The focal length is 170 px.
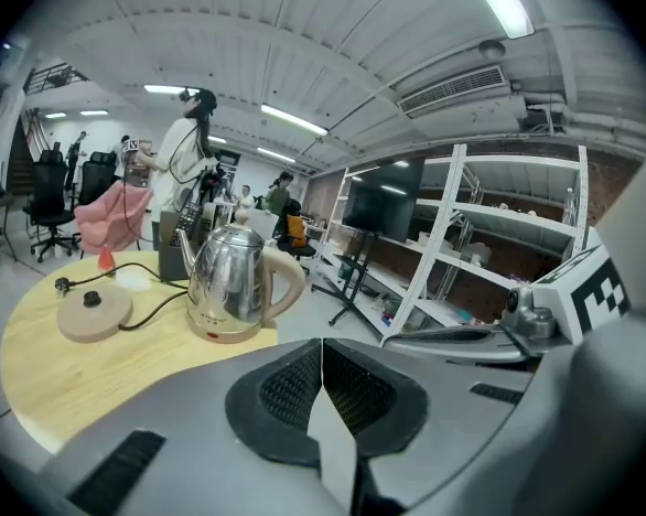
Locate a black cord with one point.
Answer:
(152,313)

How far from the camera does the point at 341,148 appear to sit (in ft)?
11.501

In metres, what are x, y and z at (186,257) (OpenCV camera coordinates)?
(-0.246, -0.001, 0.251)

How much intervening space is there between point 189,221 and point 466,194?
7.590 feet

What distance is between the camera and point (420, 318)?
1.733 meters

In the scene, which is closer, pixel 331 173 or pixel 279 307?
pixel 279 307

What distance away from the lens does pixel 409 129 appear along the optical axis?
86.70 inches

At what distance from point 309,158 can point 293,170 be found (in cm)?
66.2

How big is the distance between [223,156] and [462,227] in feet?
20.986

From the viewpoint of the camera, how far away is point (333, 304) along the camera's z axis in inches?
81.11

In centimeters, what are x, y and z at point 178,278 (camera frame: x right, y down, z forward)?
(-37.4, 5.4, 34.8)

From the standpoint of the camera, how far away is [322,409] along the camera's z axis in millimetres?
808

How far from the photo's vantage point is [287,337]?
4.168ft

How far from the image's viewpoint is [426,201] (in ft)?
4.329

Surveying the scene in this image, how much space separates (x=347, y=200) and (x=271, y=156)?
409.2 cm

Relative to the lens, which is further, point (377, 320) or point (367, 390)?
point (377, 320)

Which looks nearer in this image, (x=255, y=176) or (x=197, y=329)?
(x=197, y=329)

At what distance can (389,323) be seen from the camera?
1535 mm
